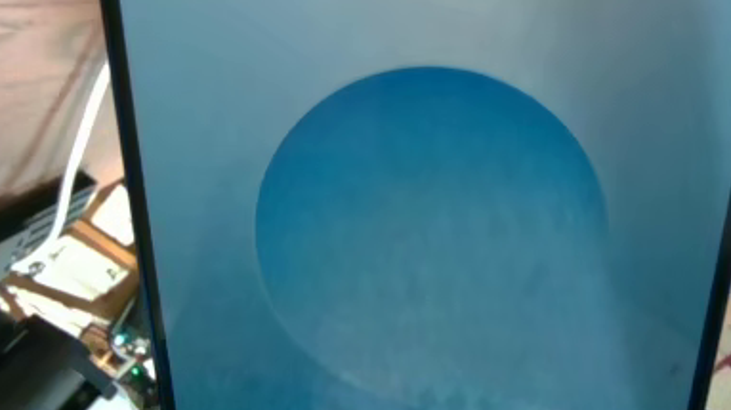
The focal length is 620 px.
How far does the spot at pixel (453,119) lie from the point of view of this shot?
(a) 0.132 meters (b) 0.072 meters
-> (b)
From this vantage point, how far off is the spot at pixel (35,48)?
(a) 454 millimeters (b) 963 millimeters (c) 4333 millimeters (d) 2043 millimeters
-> (a)
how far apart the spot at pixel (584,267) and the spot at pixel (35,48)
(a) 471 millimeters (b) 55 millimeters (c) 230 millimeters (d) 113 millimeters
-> (a)
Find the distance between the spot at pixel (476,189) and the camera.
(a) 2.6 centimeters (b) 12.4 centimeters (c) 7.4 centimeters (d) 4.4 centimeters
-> (c)
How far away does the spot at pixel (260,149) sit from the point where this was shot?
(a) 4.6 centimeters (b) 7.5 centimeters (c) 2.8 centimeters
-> (b)
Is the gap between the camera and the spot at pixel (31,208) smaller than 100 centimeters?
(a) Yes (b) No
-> (a)
